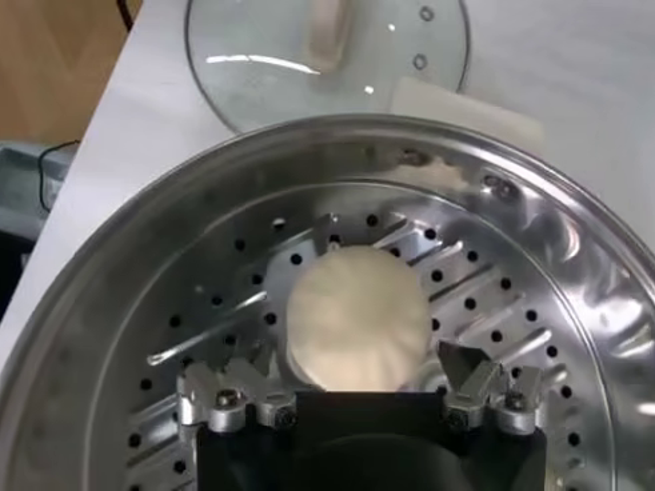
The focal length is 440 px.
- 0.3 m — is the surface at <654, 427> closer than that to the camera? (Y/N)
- Y
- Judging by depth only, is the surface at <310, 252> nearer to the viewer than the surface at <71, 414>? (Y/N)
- N
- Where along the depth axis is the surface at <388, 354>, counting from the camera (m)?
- Depth: 0.204 m.
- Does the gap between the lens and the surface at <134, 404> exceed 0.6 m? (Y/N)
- N
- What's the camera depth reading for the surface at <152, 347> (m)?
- Somewhere near 0.233 m.
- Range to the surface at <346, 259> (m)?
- Its depth is about 0.217 m.
